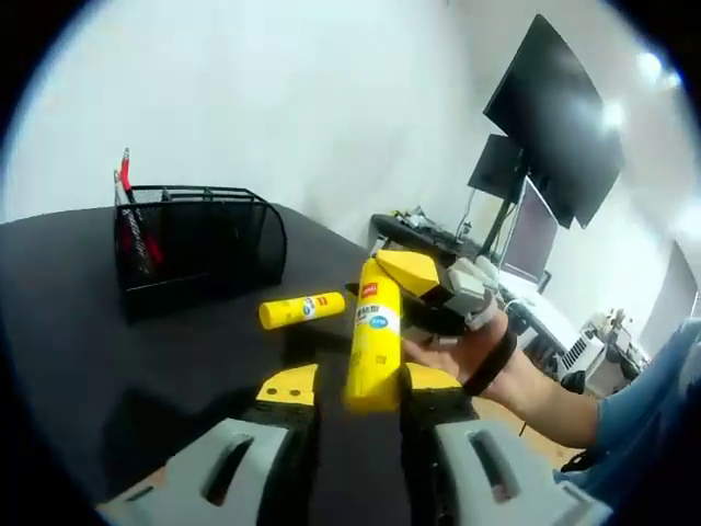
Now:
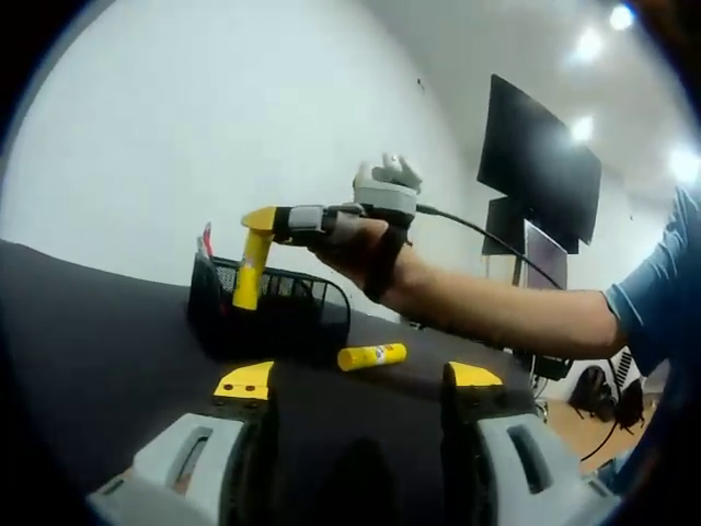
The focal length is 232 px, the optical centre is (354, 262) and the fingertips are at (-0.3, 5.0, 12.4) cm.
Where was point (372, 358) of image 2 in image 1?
[299, 315]
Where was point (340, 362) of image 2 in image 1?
[261, 317]
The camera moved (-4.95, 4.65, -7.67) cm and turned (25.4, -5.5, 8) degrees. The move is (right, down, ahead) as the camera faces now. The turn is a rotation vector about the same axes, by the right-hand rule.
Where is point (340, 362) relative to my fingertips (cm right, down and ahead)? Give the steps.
In image 1: (261, 317)
Lens distortion: small
Without the rotation = (261, 317) rotated by (-25.4, 5.5, -8) degrees = (285, 458)
Parallax in y = 458 - 362 = 96 px
Pixels from centre = 458 - 262 = 196 px
Depth = (focal length * move down - pixels from centre * move ahead) / parallax = (232 * 4.65 - 196 * (-7.67)) / 96 = (1078.8 - (-1503.32)) / 96 = 2582.12 / 96 = 26.9 cm
Right of the camera: about -1.8 cm
Down from the camera: about 12.4 cm
From the fingertips = (right, down, depth) - fingertips = (-1.8, 12.4, 26.9) - (-0.3, 5.0, 12.4) = (-1.5, 7.4, 14.5) cm
Would closing now pinch that exact spot? no
